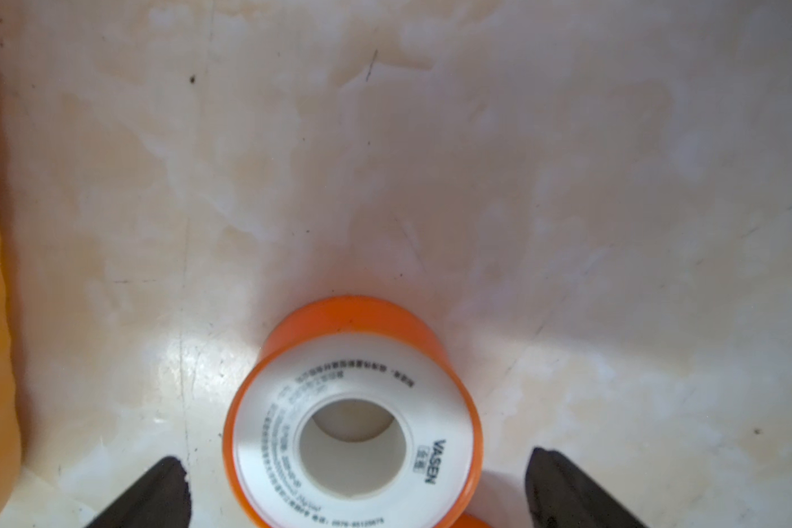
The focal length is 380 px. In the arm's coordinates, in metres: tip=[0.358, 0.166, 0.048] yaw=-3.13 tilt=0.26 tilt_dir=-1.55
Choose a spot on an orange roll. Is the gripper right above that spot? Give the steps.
Orange roll: pixel (351, 436)
Where the gripper would land: (362, 395)
Offset right in the picture ≈ -0.004 m
Offset up in the picture ≈ -0.015 m
Picture right, in the arm's axes = (cos(yaw), sin(yaw)) = (cos(-3.13), sin(-3.13)) = (-1.000, -0.012)
Picture up, in the arm's axes = (-sin(yaw), cos(yaw)) = (0.012, -1.000)
Move = offset right × picture right + offset up × picture up = -0.004 × (-1.000, -0.012) + (-0.015) × (0.012, -1.000) = (0.004, 0.015) m
New position = tip + move = (0.358, 0.166) + (0.004, 0.015) = (0.362, 0.181) m
Length of the move = √(0.004² + 0.015²) = 0.016 m
Lined up (within 0.02 m)? 0.016 < 0.02, so yes
